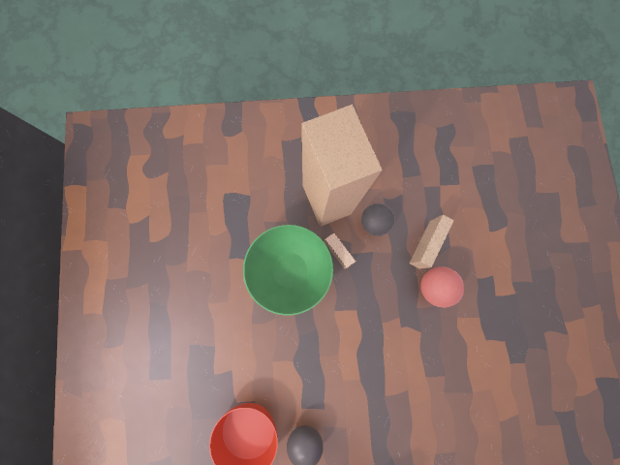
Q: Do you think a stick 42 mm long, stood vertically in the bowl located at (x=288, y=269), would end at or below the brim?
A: yep
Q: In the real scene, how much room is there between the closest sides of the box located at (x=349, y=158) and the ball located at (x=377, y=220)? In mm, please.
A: about 16 mm
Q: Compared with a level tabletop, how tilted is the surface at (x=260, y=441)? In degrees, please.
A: about 0 degrees
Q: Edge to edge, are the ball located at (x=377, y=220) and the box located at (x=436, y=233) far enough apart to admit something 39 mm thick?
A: yep
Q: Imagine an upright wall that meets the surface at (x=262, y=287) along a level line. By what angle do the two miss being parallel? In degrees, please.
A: about 36 degrees
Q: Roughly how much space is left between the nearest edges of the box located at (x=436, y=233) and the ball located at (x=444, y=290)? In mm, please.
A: about 7 mm
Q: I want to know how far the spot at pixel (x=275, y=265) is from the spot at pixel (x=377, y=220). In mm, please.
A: about 191 mm
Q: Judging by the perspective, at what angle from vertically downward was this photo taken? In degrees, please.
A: about 9 degrees
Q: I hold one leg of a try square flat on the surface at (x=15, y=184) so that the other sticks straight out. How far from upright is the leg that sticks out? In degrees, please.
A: about 90 degrees
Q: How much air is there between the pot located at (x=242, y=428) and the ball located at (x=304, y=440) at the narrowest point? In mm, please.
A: about 14 mm
